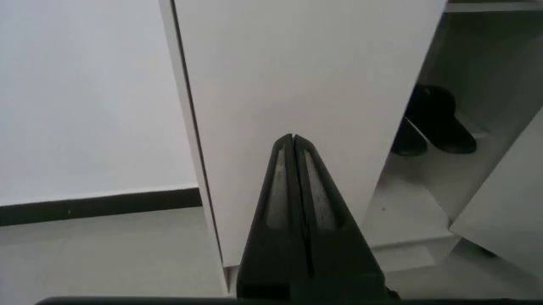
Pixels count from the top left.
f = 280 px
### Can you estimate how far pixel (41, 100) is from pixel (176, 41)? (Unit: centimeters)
Roughly 46.1 centimeters.

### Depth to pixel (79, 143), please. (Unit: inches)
Roughly 22.5 inches.

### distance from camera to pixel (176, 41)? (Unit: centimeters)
Roughly 20.9 centimeters.

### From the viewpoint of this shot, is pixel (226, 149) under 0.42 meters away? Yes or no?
Yes.

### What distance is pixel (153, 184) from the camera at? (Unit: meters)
Roughly 0.663 meters.

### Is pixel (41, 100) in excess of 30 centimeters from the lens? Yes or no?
Yes.

